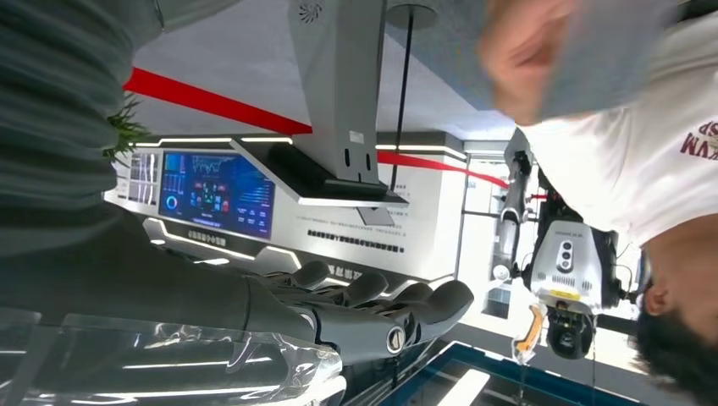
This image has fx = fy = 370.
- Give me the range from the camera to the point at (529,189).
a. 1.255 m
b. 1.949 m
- b
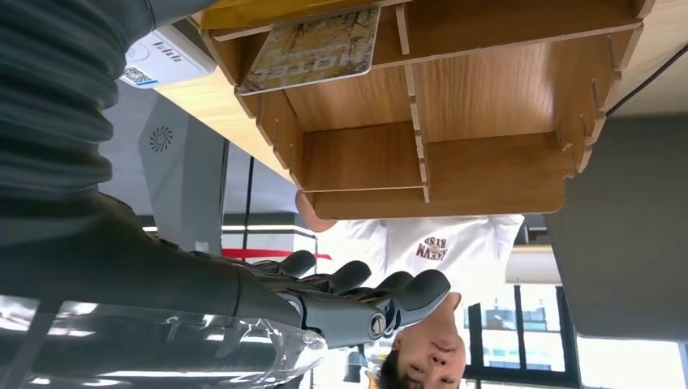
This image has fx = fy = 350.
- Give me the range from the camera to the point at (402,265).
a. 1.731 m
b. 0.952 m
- b
